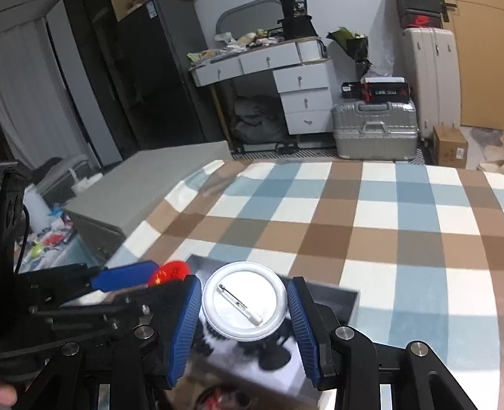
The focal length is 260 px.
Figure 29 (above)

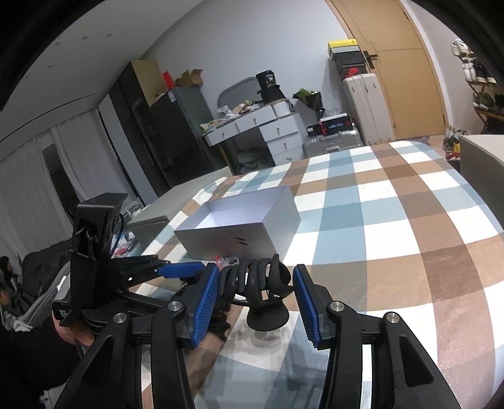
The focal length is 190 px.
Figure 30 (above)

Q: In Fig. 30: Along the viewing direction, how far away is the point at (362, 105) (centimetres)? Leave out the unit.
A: 118
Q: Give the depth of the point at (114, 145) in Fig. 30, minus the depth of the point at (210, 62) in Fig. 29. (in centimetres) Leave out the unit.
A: 86
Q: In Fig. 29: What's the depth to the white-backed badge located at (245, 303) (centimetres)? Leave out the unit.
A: 11
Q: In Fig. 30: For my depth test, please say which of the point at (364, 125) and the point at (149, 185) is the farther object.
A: point at (149, 185)
